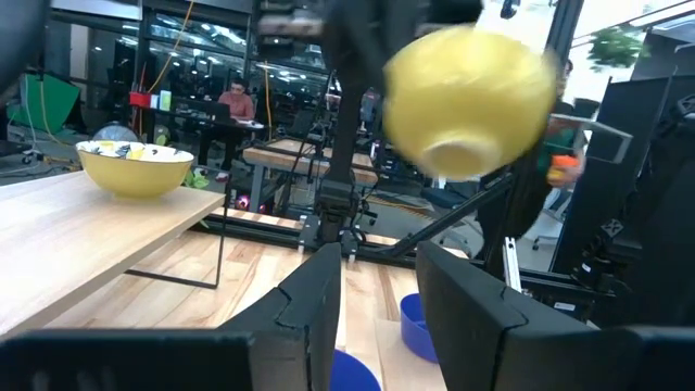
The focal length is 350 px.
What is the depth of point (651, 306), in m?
2.215
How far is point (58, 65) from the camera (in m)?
4.017
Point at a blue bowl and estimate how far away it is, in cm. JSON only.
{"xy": [414, 327], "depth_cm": 47.6}
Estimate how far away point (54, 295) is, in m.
0.218
